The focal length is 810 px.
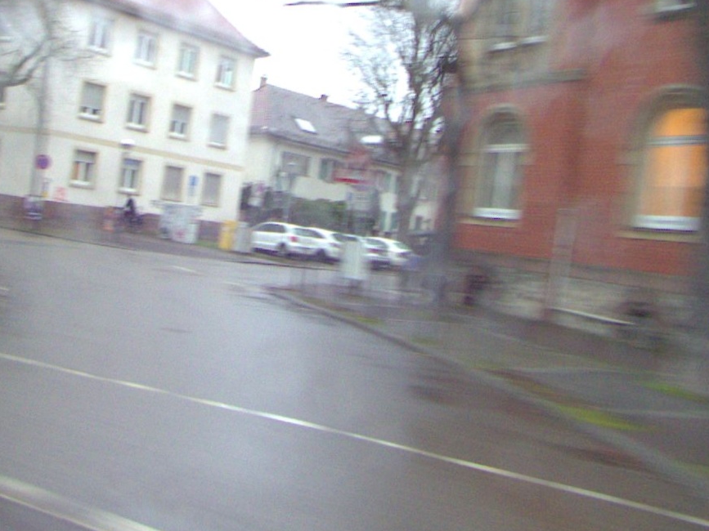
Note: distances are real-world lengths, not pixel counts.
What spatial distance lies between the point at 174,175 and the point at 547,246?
25432mm

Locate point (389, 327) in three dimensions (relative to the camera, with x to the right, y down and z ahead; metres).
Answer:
(0.55, 1.00, 14.27)

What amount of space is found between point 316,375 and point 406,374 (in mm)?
1431

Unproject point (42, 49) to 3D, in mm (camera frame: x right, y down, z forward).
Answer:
(-13993, -9389, 34208)

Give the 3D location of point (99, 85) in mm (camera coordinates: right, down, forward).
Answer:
(-11696, -8007, 35527)

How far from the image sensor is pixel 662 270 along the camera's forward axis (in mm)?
16162

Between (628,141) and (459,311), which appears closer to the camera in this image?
(628,141)

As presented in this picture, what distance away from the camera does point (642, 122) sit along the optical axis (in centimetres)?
1692

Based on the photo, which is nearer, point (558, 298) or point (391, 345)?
point (391, 345)

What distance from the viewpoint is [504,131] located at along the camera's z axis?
68.2 ft

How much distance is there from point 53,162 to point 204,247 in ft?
25.6

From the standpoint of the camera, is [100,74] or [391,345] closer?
[391,345]

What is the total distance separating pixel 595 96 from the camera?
18.0 metres

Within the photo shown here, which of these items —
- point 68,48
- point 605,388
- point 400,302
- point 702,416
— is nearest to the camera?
point 702,416

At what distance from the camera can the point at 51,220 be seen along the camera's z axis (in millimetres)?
34356

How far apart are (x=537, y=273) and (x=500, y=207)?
220 cm

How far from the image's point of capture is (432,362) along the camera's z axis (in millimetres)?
11094

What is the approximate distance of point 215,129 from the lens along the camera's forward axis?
4180 centimetres

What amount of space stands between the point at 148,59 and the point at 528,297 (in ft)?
86.6

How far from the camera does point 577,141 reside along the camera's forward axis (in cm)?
1836

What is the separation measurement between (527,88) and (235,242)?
16.9 metres

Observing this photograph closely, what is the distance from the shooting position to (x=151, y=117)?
1503 inches

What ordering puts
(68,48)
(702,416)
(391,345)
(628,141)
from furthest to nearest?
(68,48) > (628,141) > (391,345) > (702,416)
